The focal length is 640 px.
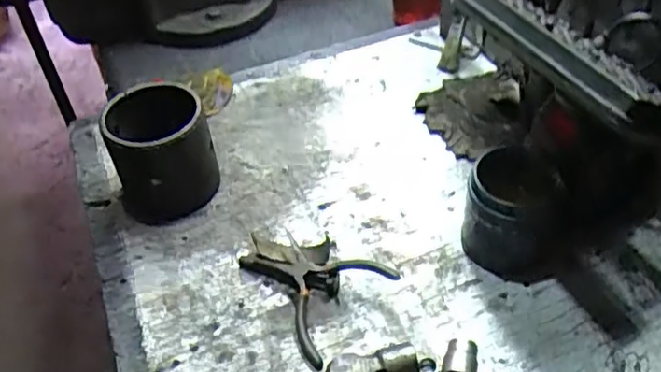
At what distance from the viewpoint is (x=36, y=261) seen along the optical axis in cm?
165.6

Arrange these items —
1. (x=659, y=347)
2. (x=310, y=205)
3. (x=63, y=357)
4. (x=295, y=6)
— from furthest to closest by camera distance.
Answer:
(x=63, y=357) > (x=295, y=6) > (x=310, y=205) > (x=659, y=347)

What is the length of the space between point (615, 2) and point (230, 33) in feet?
1.825

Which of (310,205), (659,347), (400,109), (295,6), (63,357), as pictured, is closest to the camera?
(659,347)

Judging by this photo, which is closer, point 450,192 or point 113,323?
point 113,323

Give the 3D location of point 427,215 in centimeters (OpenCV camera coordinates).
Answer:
(10.9, 3.3, 71.8)

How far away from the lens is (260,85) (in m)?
0.854

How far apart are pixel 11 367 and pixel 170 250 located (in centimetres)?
106.8

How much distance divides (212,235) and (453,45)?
0.482 metres

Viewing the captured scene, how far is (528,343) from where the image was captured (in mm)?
605

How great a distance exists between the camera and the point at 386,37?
3.217ft

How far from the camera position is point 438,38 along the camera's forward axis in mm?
1020

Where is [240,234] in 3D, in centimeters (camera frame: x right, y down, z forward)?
(-9.9, 5.3, 70.7)

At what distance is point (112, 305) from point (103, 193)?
16.1cm

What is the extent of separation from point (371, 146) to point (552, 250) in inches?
10.34

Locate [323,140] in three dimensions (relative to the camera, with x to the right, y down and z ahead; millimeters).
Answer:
(-9, -57, 806)

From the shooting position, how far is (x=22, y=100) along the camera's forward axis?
205.2 centimetres

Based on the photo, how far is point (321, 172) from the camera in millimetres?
771

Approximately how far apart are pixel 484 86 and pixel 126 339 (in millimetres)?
549

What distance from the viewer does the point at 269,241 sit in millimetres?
694

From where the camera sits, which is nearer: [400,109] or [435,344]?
[435,344]

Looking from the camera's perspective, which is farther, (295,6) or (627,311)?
(295,6)

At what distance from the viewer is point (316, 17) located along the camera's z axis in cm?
105.2
